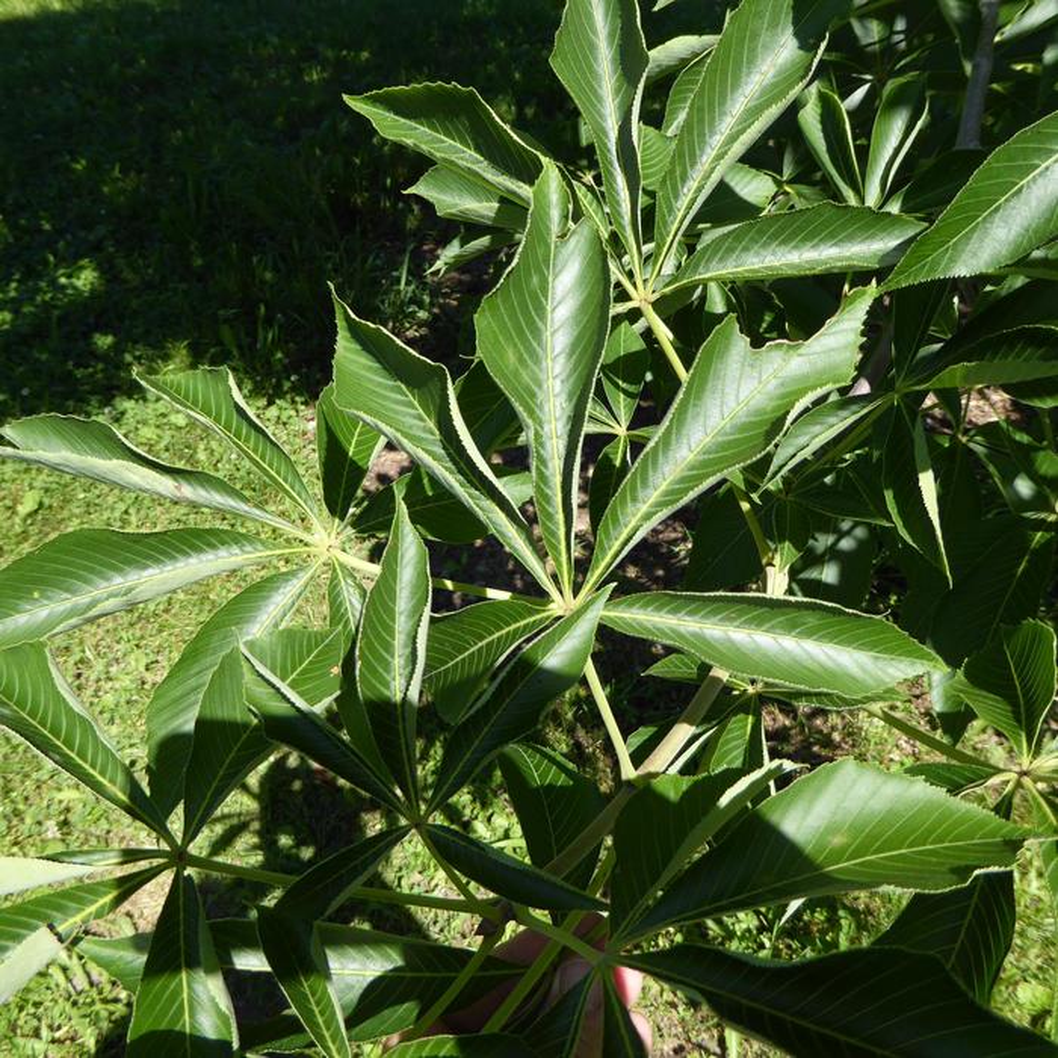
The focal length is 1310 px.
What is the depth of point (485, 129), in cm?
47.0
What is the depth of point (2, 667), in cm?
41.5
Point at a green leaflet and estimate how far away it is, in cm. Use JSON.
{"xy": [352, 968], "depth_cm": 40.5}
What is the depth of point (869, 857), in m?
0.35
